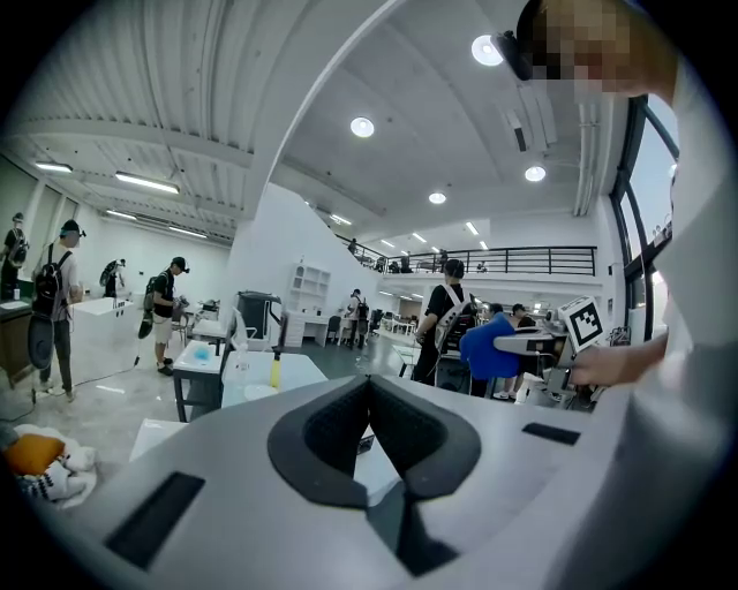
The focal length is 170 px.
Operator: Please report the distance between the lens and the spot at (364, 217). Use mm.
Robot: 8226 millimeters, roughly.
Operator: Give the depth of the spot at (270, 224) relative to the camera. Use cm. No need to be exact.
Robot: Approximately 345 centimeters.
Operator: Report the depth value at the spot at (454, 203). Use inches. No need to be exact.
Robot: It's about 223 inches away.
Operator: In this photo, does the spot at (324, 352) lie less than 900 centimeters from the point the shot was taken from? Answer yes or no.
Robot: yes
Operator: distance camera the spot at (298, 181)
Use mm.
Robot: Estimated at 6186 millimeters.
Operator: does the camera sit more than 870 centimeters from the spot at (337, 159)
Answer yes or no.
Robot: no
